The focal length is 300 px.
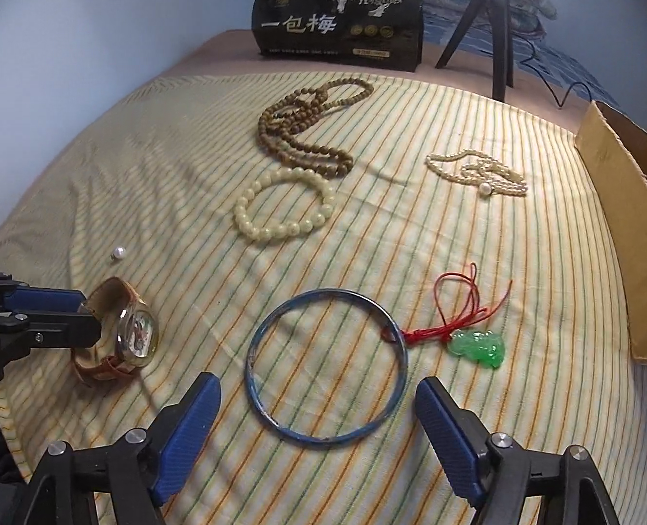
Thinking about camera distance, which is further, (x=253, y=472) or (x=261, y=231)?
(x=261, y=231)

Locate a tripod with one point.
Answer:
(500, 37)

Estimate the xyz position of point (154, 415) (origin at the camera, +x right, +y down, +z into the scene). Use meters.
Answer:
(-0.080, 0.071, 0.112)

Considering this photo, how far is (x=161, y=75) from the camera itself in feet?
1.36

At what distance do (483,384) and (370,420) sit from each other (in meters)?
0.05

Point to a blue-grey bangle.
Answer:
(327, 366)

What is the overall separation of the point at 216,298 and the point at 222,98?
255mm

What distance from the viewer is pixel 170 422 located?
0.237ft

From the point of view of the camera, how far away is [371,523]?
0.273 ft

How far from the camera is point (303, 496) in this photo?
0.09 m

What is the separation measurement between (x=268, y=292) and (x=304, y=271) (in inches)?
0.83

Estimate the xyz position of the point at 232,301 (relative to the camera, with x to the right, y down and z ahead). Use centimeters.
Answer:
(-4.5, 1.9, 14.4)

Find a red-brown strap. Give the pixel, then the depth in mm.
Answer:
[110,369], 113 mm

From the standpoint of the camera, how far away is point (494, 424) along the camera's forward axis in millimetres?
101

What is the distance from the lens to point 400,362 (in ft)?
0.40

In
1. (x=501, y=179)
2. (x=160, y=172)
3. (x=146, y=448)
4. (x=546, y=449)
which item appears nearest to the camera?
(x=146, y=448)

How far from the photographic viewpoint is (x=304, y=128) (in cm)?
22.8

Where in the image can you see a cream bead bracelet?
(285,205)

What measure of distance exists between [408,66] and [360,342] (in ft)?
1.17

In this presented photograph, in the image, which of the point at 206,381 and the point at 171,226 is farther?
the point at 171,226

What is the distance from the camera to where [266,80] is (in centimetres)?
30.6
